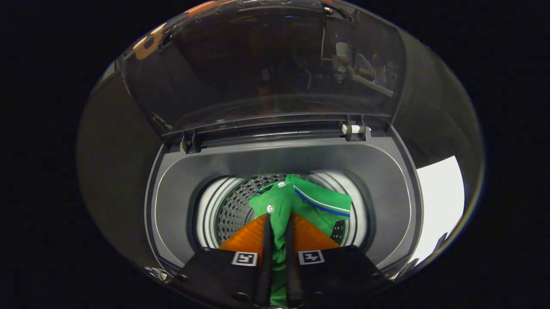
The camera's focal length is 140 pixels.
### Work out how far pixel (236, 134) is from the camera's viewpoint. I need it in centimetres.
23cm

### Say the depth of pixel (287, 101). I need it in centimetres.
18cm

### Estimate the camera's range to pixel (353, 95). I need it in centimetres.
17cm

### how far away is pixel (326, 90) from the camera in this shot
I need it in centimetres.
17cm

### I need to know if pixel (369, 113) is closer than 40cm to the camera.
Yes

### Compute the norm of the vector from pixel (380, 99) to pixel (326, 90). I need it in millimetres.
107mm

